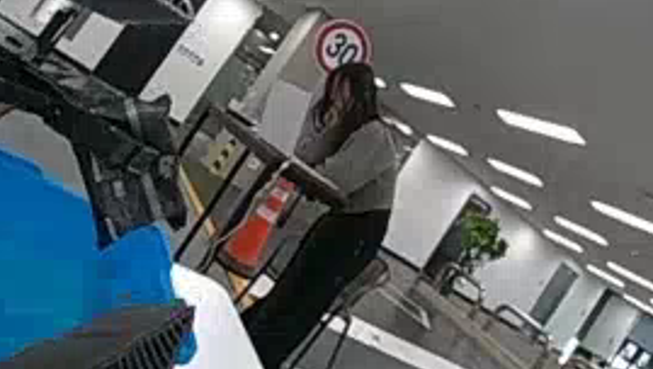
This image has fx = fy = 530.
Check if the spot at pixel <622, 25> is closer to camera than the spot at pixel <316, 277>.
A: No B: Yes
A: No
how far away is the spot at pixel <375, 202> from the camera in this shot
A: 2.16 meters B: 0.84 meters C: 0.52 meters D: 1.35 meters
A: 2.16 meters
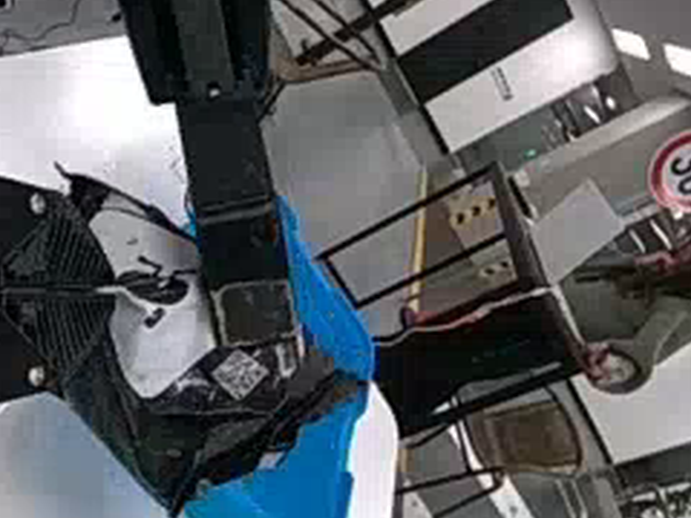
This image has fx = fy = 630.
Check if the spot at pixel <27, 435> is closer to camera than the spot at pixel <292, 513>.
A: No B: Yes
B: Yes
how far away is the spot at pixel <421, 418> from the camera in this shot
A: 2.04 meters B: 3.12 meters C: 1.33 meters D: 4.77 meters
A: 2.04 meters
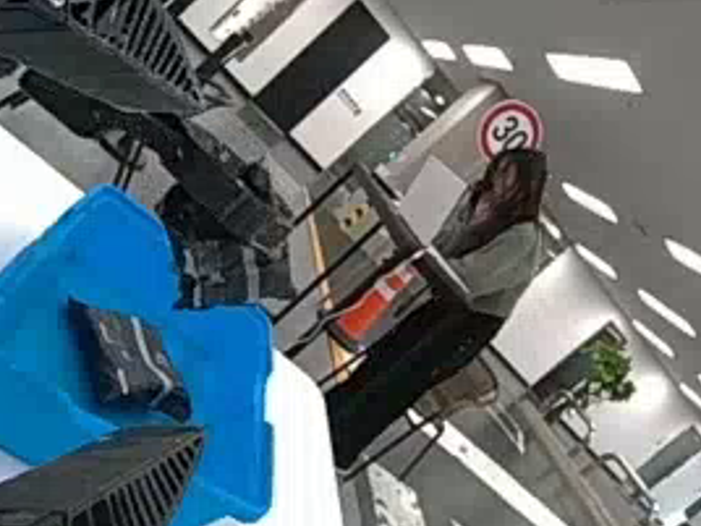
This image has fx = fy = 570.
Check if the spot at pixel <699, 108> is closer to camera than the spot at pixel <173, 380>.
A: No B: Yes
A: No
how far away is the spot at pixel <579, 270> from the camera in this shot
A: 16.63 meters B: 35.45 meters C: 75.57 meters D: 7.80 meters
D: 7.80 meters
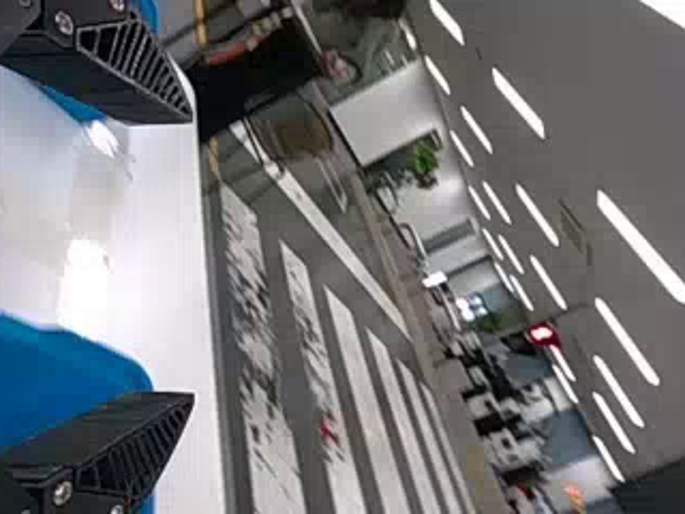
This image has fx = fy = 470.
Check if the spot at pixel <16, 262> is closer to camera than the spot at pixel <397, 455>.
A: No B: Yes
B: Yes
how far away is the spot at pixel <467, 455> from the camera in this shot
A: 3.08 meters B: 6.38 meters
B: 6.38 meters
